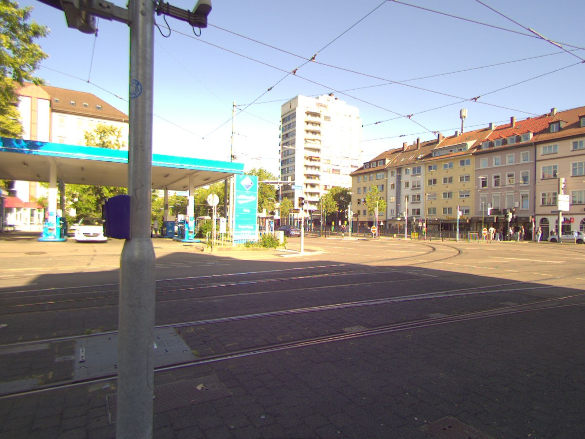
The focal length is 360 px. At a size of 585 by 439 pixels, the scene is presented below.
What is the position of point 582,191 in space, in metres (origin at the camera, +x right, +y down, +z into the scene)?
(39.97, -3.65, 49.30)

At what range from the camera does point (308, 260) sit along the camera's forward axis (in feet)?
44.1

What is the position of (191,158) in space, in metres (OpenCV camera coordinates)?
(-6.34, -3.66, 22.58)

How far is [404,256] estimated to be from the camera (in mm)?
14960

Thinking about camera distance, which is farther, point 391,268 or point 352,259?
point 352,259

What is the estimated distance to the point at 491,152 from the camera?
60.3 metres

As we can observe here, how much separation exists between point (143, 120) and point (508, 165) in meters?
67.1

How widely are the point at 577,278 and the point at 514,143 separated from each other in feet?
184

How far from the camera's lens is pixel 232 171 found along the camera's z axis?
2440 cm

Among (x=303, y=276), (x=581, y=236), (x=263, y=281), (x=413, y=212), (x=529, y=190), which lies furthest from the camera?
(x=413, y=212)

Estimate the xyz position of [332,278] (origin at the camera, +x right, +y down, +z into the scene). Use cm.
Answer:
(98, 139, 874)

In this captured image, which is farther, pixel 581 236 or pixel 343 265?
pixel 581 236

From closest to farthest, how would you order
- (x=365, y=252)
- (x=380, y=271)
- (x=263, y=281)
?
(x=263, y=281) → (x=380, y=271) → (x=365, y=252)

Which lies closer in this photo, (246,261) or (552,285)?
(552,285)

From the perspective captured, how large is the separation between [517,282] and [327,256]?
305 inches

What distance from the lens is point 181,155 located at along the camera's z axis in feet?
73.0

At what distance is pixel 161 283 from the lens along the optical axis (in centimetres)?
790

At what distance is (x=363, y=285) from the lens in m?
7.87

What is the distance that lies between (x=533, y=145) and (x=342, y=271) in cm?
5838

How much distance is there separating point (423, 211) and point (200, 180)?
5376cm

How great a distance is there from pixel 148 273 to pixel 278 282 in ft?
12.4

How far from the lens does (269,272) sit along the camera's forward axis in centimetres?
973

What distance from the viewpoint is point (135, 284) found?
770 cm
